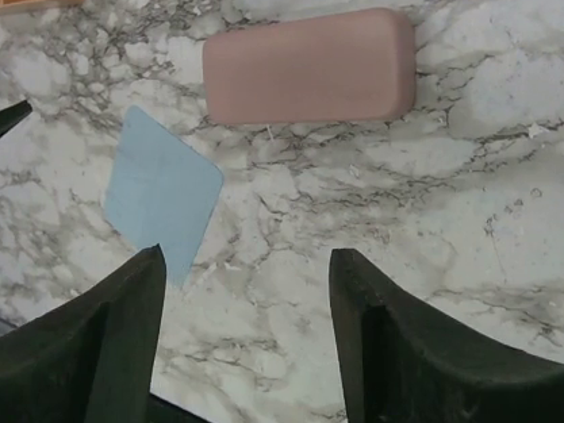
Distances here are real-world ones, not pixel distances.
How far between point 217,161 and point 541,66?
26.3 cm

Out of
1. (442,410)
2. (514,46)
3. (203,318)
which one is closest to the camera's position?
(442,410)

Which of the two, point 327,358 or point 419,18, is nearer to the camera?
point 419,18

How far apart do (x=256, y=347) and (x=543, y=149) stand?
29.4cm

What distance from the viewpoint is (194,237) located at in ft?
1.643

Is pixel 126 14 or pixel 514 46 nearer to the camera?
pixel 514 46

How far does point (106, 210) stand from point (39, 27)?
0.216 metres

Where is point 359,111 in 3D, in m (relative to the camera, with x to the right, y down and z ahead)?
(0.050, -0.065, 0.346)

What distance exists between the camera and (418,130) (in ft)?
1.155

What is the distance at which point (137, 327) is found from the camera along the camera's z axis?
11.2cm

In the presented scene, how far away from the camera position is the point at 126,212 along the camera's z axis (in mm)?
553

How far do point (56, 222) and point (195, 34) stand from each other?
0.322 meters

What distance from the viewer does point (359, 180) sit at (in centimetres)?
38.6

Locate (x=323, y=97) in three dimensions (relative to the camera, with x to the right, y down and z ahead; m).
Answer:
(0.028, -0.076, 0.356)

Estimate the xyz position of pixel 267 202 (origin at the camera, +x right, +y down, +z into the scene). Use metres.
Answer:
(-0.013, -0.008, 0.441)

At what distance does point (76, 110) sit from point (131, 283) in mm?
506

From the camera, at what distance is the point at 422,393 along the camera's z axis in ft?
0.204

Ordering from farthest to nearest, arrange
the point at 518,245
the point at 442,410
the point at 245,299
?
the point at 245,299, the point at 518,245, the point at 442,410

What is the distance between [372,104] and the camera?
13.41 inches

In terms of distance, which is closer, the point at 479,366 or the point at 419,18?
the point at 479,366

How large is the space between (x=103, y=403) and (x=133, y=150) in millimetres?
462

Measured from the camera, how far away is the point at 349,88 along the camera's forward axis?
346mm

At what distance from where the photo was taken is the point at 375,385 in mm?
89
